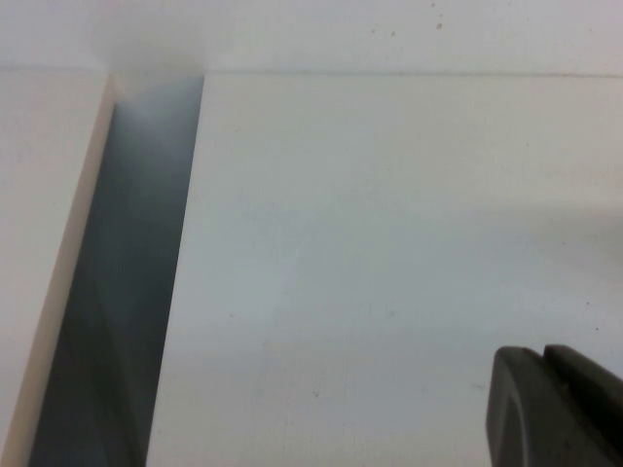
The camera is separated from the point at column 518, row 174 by 0.464 m.
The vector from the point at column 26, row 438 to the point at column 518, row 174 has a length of 0.381 m.
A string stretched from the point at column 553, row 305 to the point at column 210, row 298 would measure 0.205 m.
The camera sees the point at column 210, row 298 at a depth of 0.349 m.
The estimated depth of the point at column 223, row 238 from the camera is 0.391 m.
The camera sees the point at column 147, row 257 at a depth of 0.717 m.
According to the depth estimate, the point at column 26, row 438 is 0.305 m from the camera.
